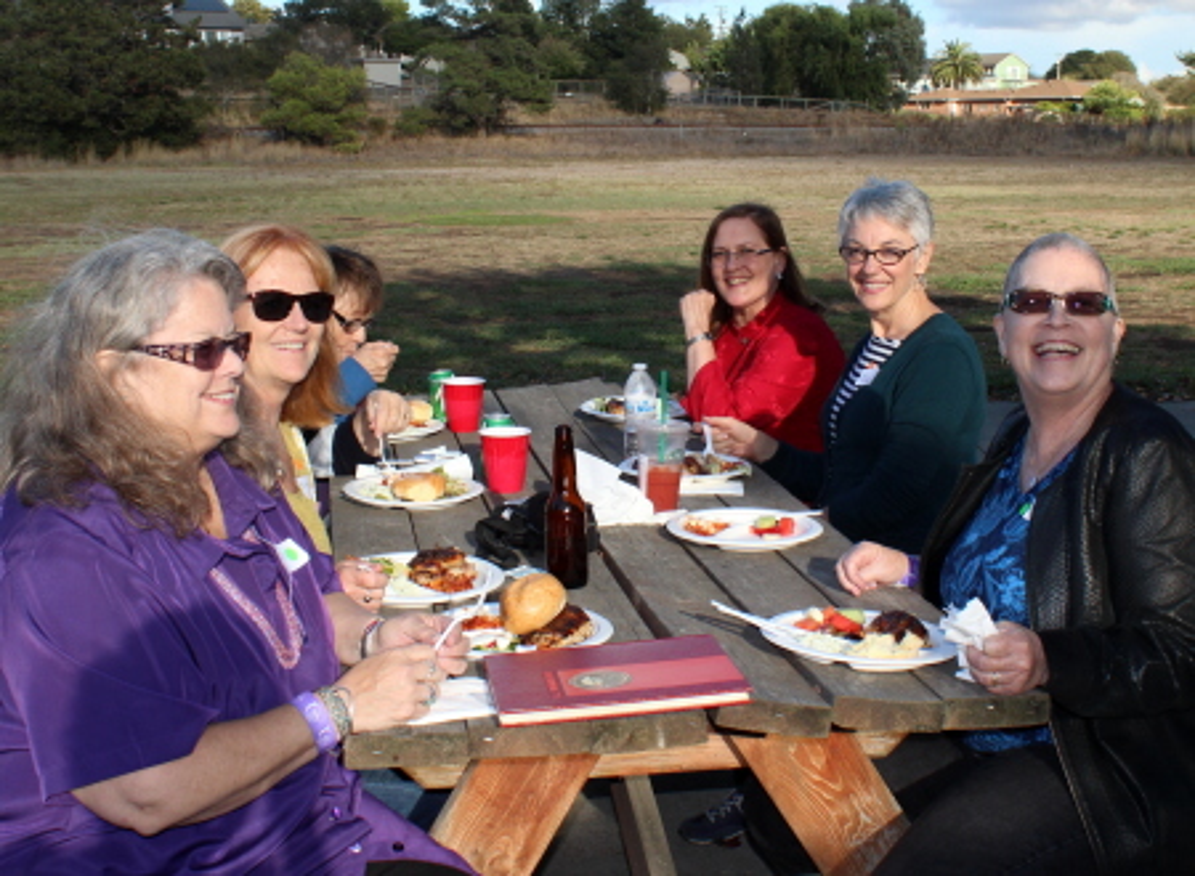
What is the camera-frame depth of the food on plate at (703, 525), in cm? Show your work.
Opposite edges: (683, 520), (728, 527)
Real size across the line of sight ≈ 11.8 cm
Apparent size = √((728 - 683)² + (527 - 520)²) = 46 px
Focal length ≈ 1310 px
Depth = focal length × real size / apparent size = 1310 × 11.8 / 46 = 336.0 cm
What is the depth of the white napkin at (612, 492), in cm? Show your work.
Opposite edges: (575, 450), (659, 521)
Real size across the line of sight ≈ 29.3 cm
Apparent size = √((659 - 575)² + (521 - 450)²) = 110 px
Depth = focal length × real size / apparent size = 1310 × 29.3 / 110 = 348.9 cm
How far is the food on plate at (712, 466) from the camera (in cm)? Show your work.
Opposite edges: (683, 464), (748, 468)
Real size across the line of sight ≈ 20.6 cm
Apparent size = √((748 - 683)² + (468 - 464)²) = 65 px
Depth = focal length × real size / apparent size = 1310 × 20.6 / 65 = 415.2 cm
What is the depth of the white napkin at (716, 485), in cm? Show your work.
Opposite edges: (680, 485), (744, 489)
Real size across the line of sight ≈ 19.4 cm
Apparent size = √((744 - 680)² + (489 - 485)²) = 64 px
Depth = focal length × real size / apparent size = 1310 × 19.4 / 64 = 397.1 cm
